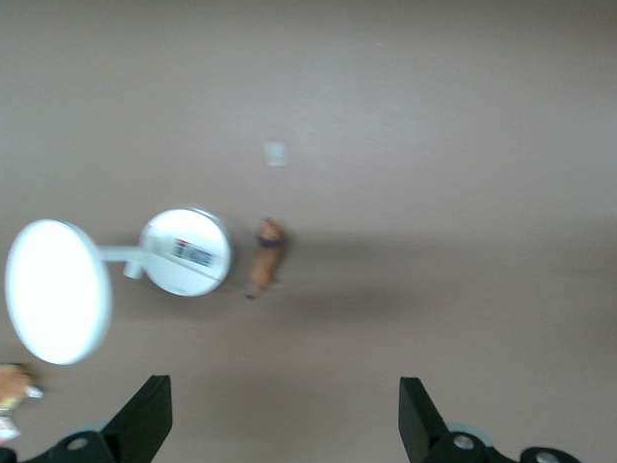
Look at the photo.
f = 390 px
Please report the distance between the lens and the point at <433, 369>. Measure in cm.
55.6
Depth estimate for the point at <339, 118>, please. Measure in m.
0.515
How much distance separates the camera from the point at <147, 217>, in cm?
54.5
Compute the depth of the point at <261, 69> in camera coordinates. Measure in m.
0.510
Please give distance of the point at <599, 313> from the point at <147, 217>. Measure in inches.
25.5
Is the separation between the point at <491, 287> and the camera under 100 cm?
yes
